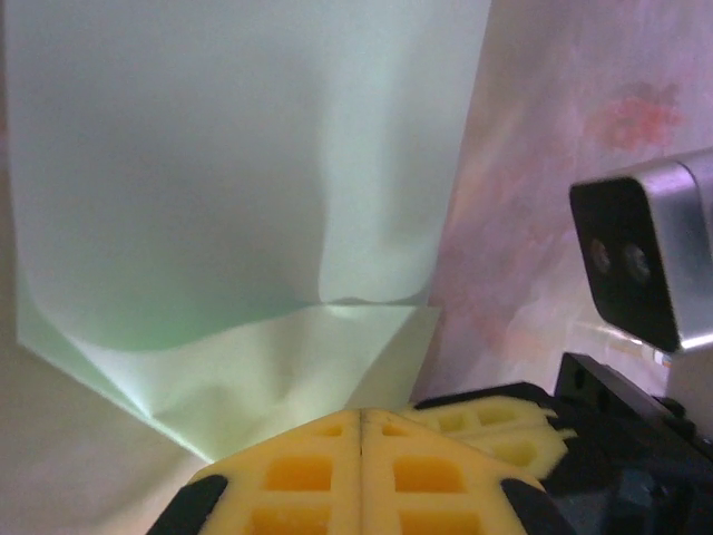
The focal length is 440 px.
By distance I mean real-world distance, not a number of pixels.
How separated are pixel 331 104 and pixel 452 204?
0.05 m

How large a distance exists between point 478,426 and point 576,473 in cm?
2.9

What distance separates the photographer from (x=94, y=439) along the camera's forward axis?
75 mm

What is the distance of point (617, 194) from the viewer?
9.8cm

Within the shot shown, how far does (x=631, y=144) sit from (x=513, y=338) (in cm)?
12.5

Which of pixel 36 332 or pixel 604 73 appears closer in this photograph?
pixel 36 332

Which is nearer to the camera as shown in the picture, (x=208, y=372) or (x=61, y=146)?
(x=61, y=146)

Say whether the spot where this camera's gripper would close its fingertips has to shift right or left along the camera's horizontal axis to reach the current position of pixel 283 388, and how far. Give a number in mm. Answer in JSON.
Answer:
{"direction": "left", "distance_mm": 18}

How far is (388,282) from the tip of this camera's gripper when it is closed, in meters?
0.04

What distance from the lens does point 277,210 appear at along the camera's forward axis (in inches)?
3.51

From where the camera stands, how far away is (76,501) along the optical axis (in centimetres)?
7.6

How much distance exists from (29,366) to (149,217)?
0.03 m

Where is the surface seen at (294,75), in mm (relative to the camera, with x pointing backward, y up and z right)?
(-84, 37, -12)

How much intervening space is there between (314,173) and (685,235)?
0.08 meters

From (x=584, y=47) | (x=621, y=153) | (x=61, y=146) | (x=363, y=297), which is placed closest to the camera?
(x=61, y=146)

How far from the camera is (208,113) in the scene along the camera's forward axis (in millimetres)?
75

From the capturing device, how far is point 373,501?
0.06 meters

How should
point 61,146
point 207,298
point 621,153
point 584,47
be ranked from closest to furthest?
point 61,146 → point 207,298 → point 584,47 → point 621,153

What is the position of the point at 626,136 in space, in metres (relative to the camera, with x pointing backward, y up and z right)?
(-0.215, 0.065, 0.134)

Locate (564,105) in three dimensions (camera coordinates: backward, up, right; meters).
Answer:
(-0.161, 0.060, 0.077)

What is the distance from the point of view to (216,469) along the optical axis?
6.6cm

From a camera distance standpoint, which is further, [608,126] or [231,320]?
[608,126]

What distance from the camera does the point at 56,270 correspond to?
0.07 m

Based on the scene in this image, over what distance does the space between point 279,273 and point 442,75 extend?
6.7cm

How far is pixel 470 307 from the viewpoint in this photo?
152mm

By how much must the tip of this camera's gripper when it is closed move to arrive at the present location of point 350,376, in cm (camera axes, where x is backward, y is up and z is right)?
(-2.3, 0.1, -0.3)

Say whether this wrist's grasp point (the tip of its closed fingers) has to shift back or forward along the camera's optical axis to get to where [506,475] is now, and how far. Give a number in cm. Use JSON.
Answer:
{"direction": "back", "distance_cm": 3.1}
